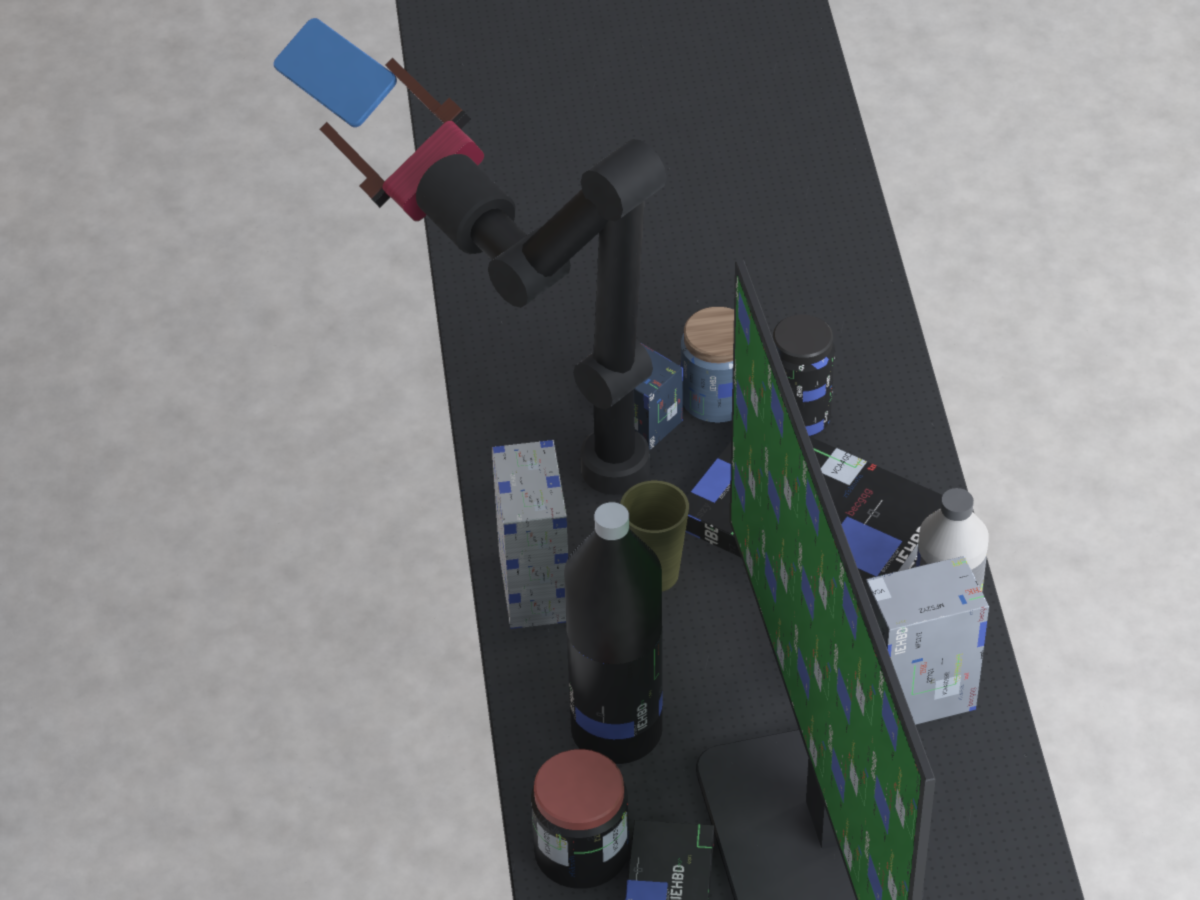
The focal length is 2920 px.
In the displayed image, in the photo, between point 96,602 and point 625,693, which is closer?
point 625,693

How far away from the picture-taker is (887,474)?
2965mm

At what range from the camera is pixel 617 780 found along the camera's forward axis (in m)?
2.622

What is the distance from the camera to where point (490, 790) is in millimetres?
3851

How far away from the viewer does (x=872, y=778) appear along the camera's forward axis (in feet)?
7.733

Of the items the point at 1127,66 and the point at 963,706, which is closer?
the point at 963,706

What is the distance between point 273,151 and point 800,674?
7.623 feet

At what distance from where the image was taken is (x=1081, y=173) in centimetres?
462.1

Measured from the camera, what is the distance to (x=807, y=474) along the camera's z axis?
7.865 feet

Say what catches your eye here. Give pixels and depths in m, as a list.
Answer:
- jar (808,366): 2.956 m
- cup (659,523): 2.899 m

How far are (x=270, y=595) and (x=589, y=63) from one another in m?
1.021

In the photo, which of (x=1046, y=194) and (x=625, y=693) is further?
(x=1046, y=194)

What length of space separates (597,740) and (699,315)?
50.3 centimetres

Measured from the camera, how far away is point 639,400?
9.791 ft

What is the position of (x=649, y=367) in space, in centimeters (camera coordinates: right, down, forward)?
(4.9, -8.2, 289.6)

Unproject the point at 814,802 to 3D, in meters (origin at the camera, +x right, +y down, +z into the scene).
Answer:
(0.197, 0.323, 2.680)

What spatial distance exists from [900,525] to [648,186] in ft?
1.555

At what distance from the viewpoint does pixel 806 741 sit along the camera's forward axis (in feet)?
8.565
